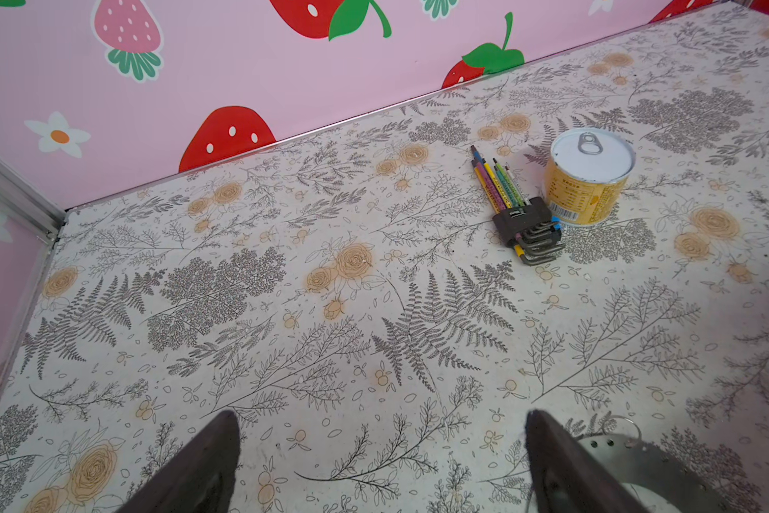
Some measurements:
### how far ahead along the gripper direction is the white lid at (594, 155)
26.7 centimetres forward.

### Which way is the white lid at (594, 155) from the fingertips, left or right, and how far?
I'd say 21.0 centimetres to the right.

